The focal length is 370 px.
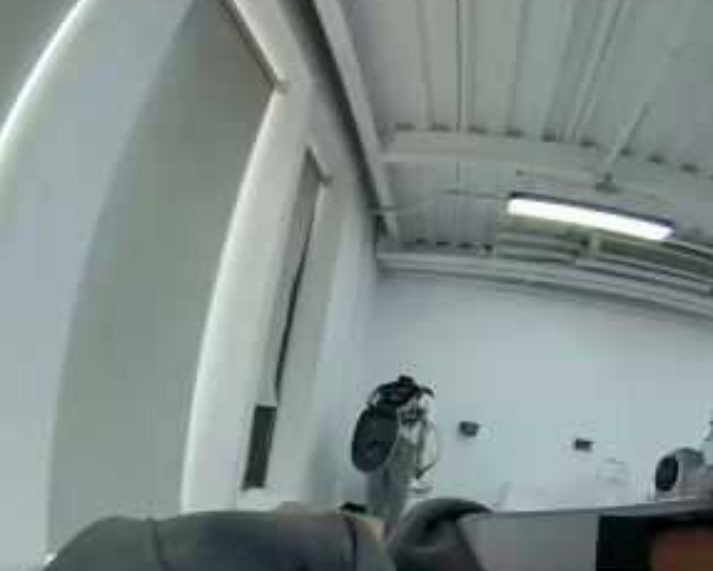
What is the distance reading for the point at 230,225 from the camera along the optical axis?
1.636 meters

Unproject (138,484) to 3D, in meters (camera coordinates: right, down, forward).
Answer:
(-0.769, 0.646, 1.049)

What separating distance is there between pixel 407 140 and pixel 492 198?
2.847 feet

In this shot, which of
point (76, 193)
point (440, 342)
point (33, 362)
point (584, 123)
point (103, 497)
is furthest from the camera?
point (440, 342)

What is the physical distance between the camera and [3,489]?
0.497 metres

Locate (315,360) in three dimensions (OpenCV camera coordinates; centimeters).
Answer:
(-25.7, 45.6, 228.9)

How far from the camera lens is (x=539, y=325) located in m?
3.460

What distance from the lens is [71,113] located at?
29.01 inches

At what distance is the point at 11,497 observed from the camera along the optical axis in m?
0.507

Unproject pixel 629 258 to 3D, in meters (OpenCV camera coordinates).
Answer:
(2.356, -0.366, 2.969)

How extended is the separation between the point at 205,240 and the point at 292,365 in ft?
3.586

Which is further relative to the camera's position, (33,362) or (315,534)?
(33,362)

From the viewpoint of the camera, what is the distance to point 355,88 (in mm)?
2042

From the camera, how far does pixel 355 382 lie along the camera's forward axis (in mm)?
3340

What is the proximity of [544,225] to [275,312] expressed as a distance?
2.461m

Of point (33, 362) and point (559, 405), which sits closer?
point (33, 362)

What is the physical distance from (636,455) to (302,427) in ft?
10.269

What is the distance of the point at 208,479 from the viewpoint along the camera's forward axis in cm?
129.7

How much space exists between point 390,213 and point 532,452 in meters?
2.523

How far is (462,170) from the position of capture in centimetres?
279.8

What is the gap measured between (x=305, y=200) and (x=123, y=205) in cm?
150.1

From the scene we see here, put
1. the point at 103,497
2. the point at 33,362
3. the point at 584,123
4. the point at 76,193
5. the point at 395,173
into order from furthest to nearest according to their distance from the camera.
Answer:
the point at 395,173 → the point at 584,123 → the point at 103,497 → the point at 76,193 → the point at 33,362

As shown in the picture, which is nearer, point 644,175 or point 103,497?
point 103,497
